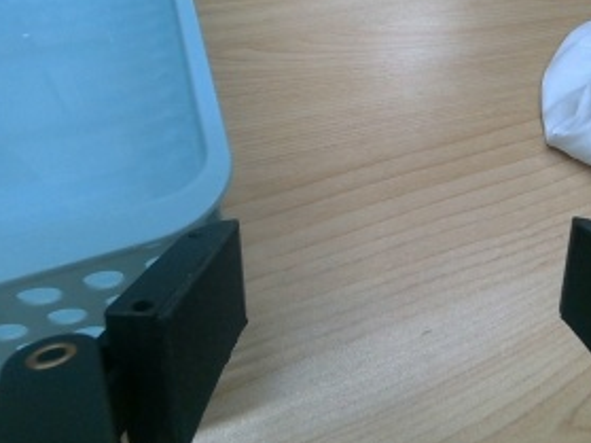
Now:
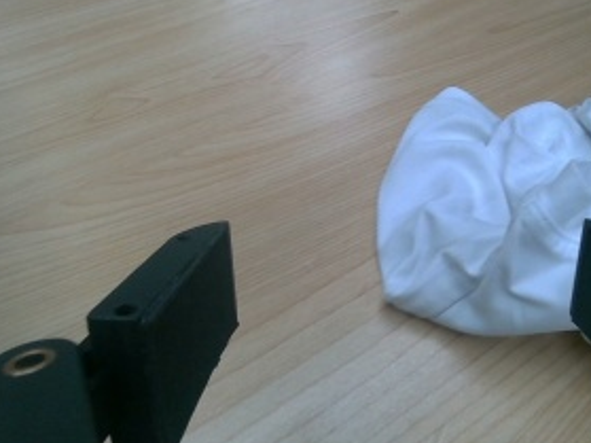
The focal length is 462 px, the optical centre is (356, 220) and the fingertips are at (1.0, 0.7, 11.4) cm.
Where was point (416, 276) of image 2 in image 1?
[579, 127]
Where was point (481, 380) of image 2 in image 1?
out of view
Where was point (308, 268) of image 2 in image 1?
[488, 115]
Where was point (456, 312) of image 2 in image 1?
out of view
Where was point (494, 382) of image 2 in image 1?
out of view
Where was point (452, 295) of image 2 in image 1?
out of view
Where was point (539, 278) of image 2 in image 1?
out of view
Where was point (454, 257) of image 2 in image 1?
out of view
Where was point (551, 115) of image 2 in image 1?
out of view
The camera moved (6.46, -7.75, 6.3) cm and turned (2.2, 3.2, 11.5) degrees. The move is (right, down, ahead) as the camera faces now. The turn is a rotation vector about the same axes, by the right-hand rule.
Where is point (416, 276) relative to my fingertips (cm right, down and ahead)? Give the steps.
Match in image 1: (579, 127)
Lens distortion: small
With the camera's turn undone = (579, 127) rotated by (-2.2, -3.2, -11.5) degrees = (526, 109)
Shift in y = 109 - 276 = -167 px
Pixels from centre = 109 - 220 = -111 px
Depth = (focal length · move down - pixels from centre · move ahead) / shift = (462 · (-7.75) - (-111) · 6.3) / (-167) = (-3580.5 - (-699.3)) / (-167) = -2881.2 / (-167) = 17.3 cm
Right of the camera = (x - centre x) · depth / focal length = (416 - 356) · 17.3 / 462 = 2.2 cm
Down from the camera = (y - centre y) · depth / focal length = (276 - 220) · 17.3 / 462 = 2.1 cm
Offset = (right, down, depth) - fingertips = (2.2, 2.1, 17.3) - (1.0, 0.7, 11.4) = (1.2, 1.4, 5.9) cm
Between the fingers? no
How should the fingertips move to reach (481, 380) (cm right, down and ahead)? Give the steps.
Match in image 1: out of view, so can't triangulate
Depth ≈ 16.2 cm
Right of the camera = (x - centre x) · depth / focal length = (481 - 356) · 16.2 / 462 = 4.4 cm
Down from the camera = (y - centre y) · depth / focal length = (380 - 220) · 16.2 / 462 = 5.6 cm
Offset = (right, down, depth) - fingertips = (4.4, 5.6, 16.2) - (1.0, 0.7, 11.4) = (3.4, 4.9, 4.8) cm
Between the fingers? no
